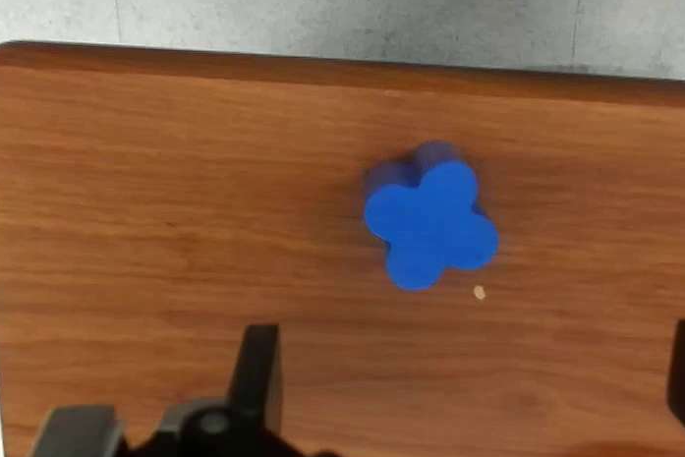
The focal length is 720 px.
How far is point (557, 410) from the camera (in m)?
0.285
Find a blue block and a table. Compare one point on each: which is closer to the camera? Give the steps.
Blue block: at (431, 224), depth ≈ 22.5 cm
Table: at (164, 210), depth ≈ 26.7 cm
Comparison: 22.5 < 26.7
Closer: blue block
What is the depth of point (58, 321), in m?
0.285
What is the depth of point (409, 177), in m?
0.233
